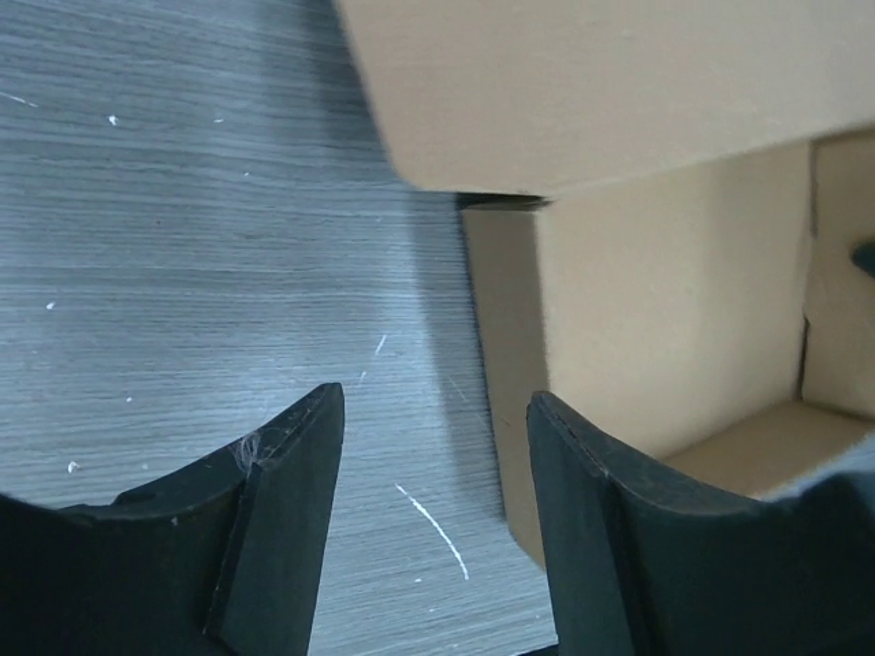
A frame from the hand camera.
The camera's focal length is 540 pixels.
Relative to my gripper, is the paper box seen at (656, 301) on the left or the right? Right.
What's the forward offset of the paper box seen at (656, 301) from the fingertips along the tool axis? Approximately 0.128m.
